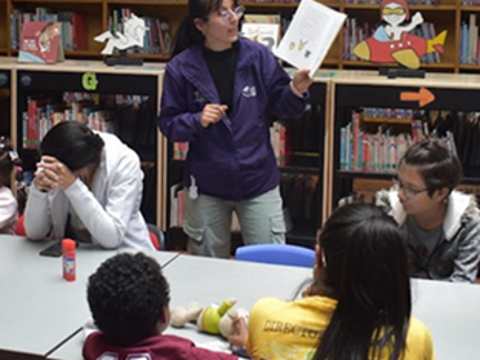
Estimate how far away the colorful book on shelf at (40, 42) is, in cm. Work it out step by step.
Edge pixels: (18, 44), (62, 44)
True span ≈ 26.3 cm
Apparent span = 62 − 18 = 44 px
Focal length ≈ 1040 px
Depth = focal length × true span ÷ apparent span = 1040 × 26.3 ÷ 44 = 621.6 cm
